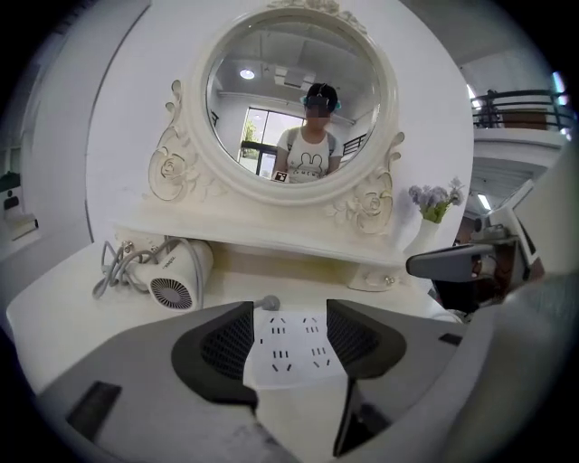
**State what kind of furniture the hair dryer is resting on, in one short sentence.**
It is resting on a white vanity table.

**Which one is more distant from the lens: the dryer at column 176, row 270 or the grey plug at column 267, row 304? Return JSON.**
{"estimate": "grey plug"}

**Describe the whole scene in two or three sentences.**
A gripper reaches toward a white vanity table with an ornate round mirror, in which a person wearing a headset and a white top with a rabbit design is reflected. A white hair dryer with a grey cord lies on the left, and a white power strip is between the gripper's jaws. Purple flowers stand in a white vase on the right.

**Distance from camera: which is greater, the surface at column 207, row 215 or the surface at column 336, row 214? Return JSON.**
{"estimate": "surface at column 336, row 214"}

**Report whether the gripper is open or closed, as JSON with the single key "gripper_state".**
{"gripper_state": "open"}

